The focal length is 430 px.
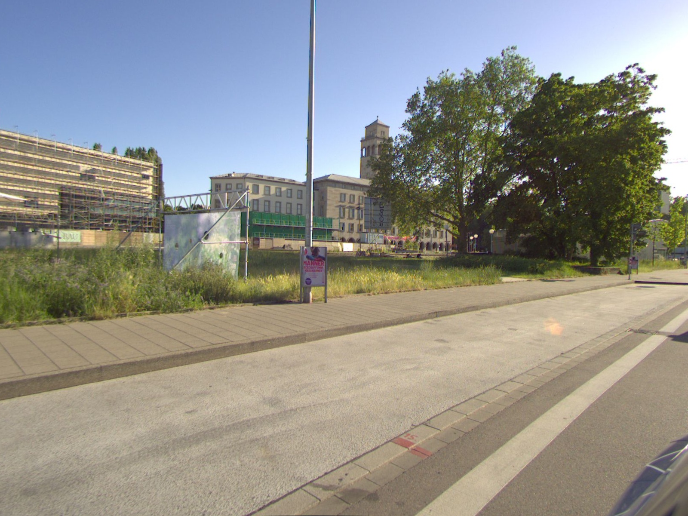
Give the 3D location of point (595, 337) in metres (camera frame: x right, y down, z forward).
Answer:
(4.65, 1.42, 8.28)

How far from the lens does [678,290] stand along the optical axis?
20.2 metres

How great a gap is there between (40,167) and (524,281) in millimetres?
87047

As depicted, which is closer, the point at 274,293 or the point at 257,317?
the point at 257,317

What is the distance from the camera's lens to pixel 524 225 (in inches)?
1406

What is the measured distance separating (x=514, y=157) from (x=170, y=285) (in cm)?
3318

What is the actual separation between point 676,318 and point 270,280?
10573mm

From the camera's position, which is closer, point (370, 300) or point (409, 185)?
point (370, 300)

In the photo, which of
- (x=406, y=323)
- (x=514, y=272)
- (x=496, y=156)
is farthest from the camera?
(x=496, y=156)

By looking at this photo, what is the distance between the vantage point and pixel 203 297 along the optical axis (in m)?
8.60

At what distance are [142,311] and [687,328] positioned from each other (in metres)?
11.2

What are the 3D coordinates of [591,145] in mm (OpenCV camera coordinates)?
(15578, -6853, 27940)

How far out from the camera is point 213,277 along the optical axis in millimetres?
9161

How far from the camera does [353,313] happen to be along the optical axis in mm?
8373

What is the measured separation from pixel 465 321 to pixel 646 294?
1228 cm

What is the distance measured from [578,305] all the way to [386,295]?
5719 mm

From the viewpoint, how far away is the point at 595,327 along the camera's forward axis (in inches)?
374

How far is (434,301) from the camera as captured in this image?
10853 mm

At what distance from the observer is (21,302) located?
615 centimetres

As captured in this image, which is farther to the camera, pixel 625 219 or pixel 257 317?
pixel 625 219

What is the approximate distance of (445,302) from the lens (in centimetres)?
1069

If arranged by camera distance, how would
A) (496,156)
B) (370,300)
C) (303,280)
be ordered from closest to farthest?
(303,280)
(370,300)
(496,156)

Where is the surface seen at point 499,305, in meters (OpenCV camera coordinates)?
(4.16, 1.23, 11.78)
